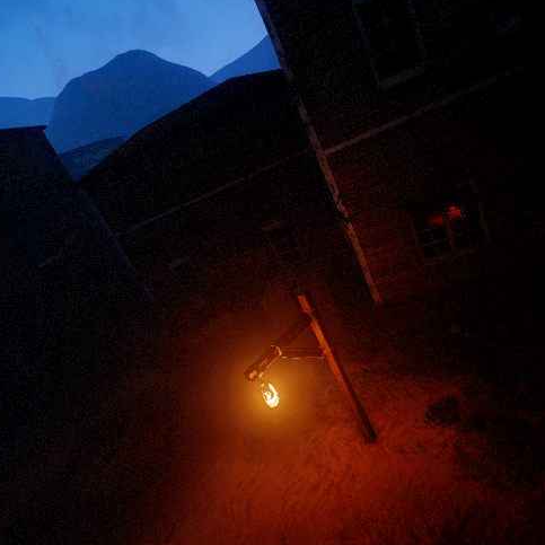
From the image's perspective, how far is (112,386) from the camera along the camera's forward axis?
1430 cm

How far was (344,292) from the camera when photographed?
11.6 meters

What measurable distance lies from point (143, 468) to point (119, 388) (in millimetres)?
5346

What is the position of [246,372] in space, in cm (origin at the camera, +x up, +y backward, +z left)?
(-141, -514, 36)

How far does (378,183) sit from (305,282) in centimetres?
379

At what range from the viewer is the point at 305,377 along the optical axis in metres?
9.53

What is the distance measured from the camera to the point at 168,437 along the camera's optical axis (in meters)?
9.91

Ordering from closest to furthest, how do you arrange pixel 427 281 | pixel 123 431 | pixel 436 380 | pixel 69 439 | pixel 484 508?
pixel 484 508 < pixel 436 380 < pixel 427 281 < pixel 123 431 < pixel 69 439

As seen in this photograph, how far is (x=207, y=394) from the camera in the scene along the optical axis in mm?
10912

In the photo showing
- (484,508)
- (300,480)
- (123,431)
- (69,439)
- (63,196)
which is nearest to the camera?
(484,508)

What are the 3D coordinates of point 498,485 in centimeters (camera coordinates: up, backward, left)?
(-315, -533, -335)

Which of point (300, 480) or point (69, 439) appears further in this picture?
point (69, 439)

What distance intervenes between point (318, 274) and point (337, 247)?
1.57 meters

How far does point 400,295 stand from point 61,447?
11564 mm

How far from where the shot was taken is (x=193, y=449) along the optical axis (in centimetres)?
902

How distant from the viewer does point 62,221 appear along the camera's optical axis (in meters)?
18.5

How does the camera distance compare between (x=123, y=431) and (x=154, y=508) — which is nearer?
(x=154, y=508)

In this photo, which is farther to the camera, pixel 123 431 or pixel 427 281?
pixel 123 431

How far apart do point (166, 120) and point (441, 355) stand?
11.1 metres

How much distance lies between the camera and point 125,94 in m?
79.0

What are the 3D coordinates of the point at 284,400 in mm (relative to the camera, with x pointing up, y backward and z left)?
(-3201, -9142, -328)

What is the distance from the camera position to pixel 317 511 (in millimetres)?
6231

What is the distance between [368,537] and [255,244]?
28.1 ft
